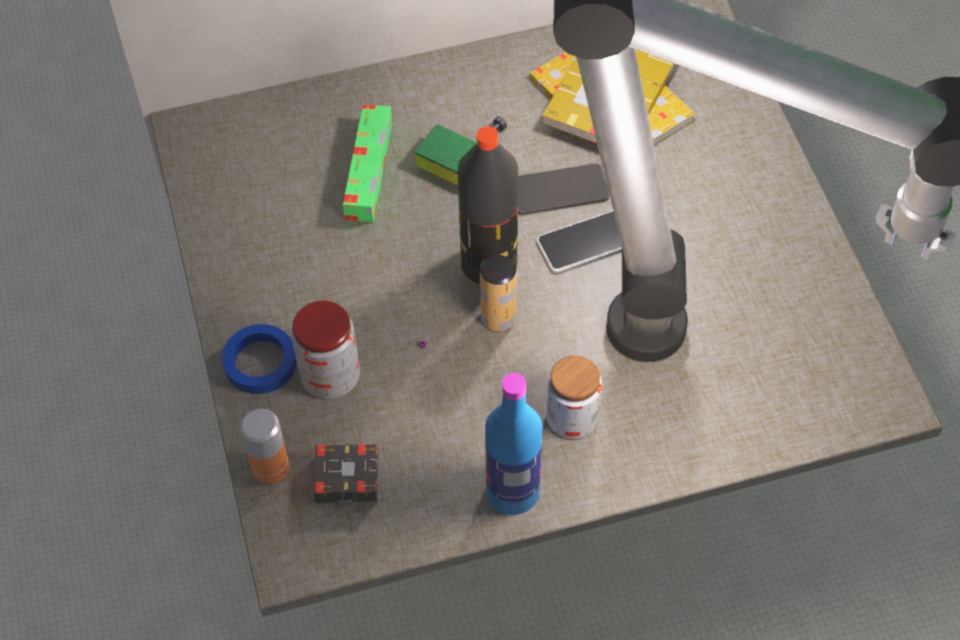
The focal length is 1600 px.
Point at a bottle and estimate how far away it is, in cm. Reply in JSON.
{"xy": [513, 450], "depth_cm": 208.7}
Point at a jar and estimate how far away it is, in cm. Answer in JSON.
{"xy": [573, 397], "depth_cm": 221.0}
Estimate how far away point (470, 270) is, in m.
2.439
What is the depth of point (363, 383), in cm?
236.4
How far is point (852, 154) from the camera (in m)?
3.509
